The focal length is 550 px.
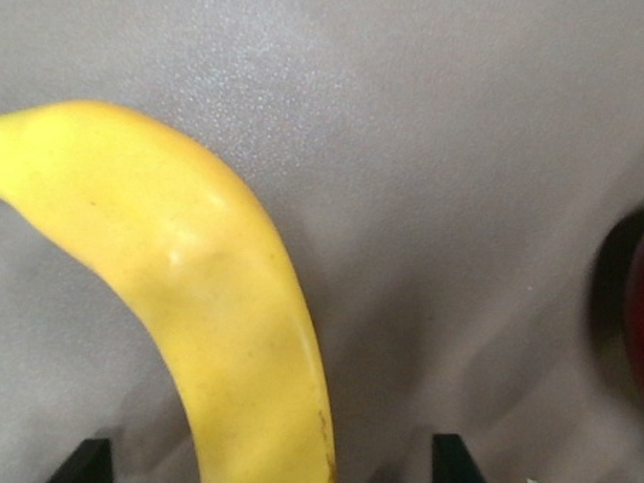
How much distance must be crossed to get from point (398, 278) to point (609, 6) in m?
0.095

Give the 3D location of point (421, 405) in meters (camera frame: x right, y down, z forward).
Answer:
(0.028, 0.046, 0.156)

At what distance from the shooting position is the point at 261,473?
0.119m

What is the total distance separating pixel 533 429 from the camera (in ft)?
0.527

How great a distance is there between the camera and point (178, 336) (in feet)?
0.383

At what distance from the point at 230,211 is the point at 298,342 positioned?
32 millimetres

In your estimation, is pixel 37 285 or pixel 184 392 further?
pixel 37 285

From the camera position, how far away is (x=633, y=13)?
0.503 ft

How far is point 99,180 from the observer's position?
0.116m

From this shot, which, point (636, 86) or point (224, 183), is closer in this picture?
point (224, 183)

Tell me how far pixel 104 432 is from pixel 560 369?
128 mm

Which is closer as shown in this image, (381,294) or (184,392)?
(184,392)

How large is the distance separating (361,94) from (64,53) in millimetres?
76

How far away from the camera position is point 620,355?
0.161 metres

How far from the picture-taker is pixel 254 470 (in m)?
0.118

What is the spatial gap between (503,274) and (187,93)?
0.323ft

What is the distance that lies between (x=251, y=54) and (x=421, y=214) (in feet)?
0.202

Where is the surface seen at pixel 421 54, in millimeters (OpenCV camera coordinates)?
(26, -50, 147)

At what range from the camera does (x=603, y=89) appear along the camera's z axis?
0.505ft

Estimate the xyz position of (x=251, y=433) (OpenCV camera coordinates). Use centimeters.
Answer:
(-1.5, 4.1, 11.8)

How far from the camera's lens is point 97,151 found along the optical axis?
0.117 meters
